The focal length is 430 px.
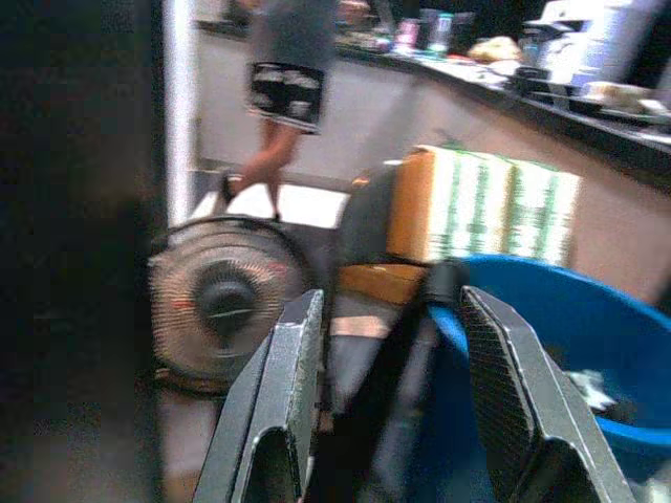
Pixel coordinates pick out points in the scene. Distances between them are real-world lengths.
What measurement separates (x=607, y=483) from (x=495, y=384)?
25 millimetres

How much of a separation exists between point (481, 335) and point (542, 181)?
1.904 ft

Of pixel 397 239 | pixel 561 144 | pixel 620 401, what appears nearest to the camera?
pixel 620 401

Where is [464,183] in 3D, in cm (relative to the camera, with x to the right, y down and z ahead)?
(16.9, -9.7, 57.8)

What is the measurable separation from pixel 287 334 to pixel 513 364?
0.04 m

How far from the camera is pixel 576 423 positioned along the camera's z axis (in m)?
0.07

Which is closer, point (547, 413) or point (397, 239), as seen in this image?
point (547, 413)

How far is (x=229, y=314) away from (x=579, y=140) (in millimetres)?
788

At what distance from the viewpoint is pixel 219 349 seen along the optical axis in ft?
2.29

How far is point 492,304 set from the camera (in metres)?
0.10

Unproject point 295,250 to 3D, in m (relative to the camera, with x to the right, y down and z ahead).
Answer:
(-0.078, -0.006, 0.714)

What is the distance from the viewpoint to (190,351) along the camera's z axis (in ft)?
2.24

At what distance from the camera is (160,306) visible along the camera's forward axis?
2.138 ft

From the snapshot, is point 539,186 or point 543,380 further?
point 539,186

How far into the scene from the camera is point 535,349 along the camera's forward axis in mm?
80

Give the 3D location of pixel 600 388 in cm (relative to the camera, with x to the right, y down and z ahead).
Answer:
(32.8, 17.0, 53.5)

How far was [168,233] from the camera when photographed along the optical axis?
629 millimetres

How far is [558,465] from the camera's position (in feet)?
0.22

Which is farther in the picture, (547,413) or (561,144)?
(561,144)

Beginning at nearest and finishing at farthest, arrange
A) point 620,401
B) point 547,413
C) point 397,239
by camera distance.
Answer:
point 547,413 → point 620,401 → point 397,239

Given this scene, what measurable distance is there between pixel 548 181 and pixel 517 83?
28.45 inches

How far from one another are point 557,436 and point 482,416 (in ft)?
0.08

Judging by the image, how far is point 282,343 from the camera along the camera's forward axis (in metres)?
0.09
